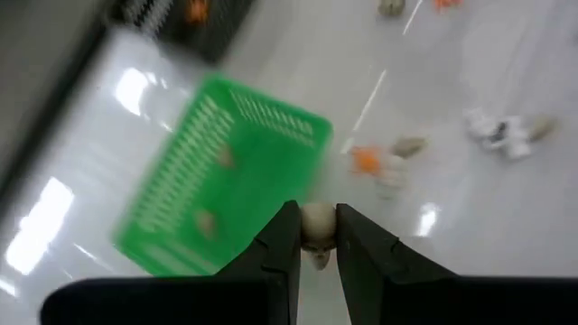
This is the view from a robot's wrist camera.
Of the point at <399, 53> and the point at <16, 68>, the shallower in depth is the point at <399, 53>.
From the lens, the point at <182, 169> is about 24 centimeters away.
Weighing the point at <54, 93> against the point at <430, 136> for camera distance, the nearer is the point at <430, 136>.
